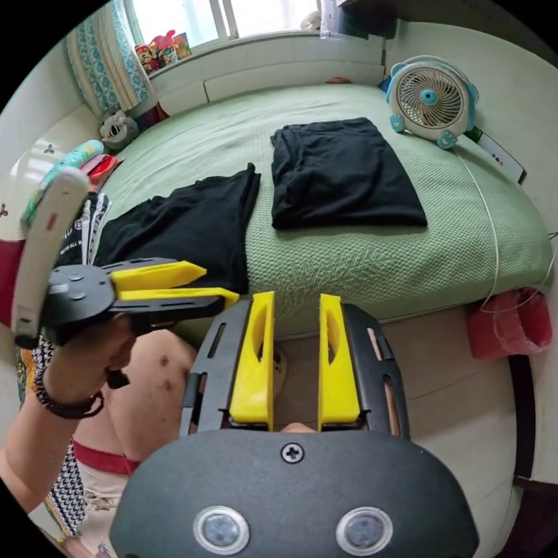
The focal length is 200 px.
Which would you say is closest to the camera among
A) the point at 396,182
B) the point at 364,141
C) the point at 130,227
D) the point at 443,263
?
the point at 443,263

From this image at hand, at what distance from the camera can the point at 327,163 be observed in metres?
0.355

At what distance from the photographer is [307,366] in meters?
0.720

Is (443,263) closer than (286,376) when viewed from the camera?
Yes

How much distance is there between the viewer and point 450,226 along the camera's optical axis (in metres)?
0.286

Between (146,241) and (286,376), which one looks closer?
(146,241)

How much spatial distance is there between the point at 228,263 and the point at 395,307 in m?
0.297

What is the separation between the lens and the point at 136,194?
55.5 cm

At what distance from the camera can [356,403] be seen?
0.057 metres

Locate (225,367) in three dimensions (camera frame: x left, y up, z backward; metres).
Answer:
(0.022, -0.034, -0.073)

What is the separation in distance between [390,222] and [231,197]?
0.314m

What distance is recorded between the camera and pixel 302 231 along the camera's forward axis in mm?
326

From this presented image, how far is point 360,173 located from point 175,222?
401 mm

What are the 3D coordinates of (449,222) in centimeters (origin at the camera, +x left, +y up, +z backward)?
(-32.5, 12.2, -29.0)

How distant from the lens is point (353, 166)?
0.344 meters

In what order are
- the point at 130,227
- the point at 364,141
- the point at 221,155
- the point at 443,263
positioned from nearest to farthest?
1. the point at 443,263
2. the point at 364,141
3. the point at 130,227
4. the point at 221,155

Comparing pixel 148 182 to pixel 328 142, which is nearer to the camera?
pixel 328 142

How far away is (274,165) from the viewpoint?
391mm

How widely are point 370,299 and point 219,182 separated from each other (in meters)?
0.420

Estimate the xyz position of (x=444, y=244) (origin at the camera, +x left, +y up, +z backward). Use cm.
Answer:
(-29.3, 7.2, -27.8)

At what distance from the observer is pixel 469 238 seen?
0.882 feet

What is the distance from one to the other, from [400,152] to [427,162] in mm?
77

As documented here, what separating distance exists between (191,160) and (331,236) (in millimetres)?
559
